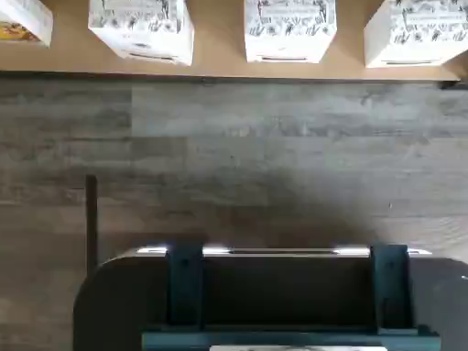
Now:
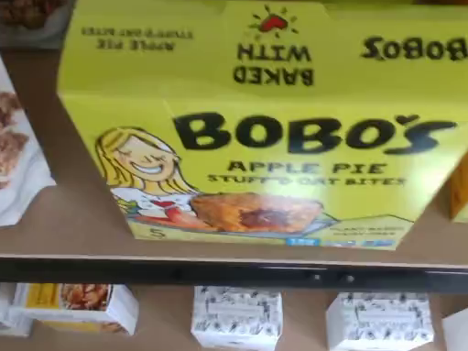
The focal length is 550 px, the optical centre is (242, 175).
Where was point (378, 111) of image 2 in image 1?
out of view
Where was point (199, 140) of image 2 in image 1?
out of view
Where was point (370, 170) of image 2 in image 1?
out of view
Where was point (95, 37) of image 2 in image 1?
out of view
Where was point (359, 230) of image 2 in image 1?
out of view
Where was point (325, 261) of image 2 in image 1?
out of view
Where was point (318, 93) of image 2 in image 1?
out of view
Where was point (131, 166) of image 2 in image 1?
out of view
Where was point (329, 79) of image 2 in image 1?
out of view
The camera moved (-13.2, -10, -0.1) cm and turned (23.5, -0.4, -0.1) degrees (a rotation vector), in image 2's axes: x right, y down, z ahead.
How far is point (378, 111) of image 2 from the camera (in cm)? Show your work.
Match in image 1: out of view, so can't triangulate
Depth ≈ 19.6 cm
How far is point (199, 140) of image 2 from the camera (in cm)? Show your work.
Match in image 1: out of view, so can't triangulate
Depth ≈ 21.5 cm
